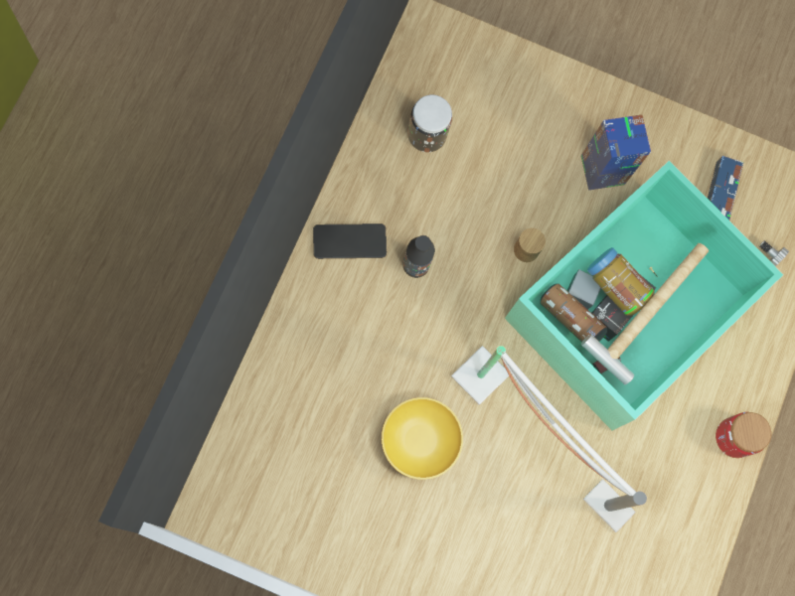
What's the camera depth reading for the surface at (629, 313)?
A: 2.21 m
B: 1.52 m
C: 3.22 m
A

Say whether the bolt @ (773, 252) is located less than 4 m from the camera that shot this.
A: Yes
B: No
A

Is the separation between the surface at (631, 291) and the camera under 1 m?
A: No
B: Yes
A

What is the depth value of the bottle @ (418, 256)?
A: 2.20 m
B: 1.42 m
C: 5.28 m
D: 3.41 m
A

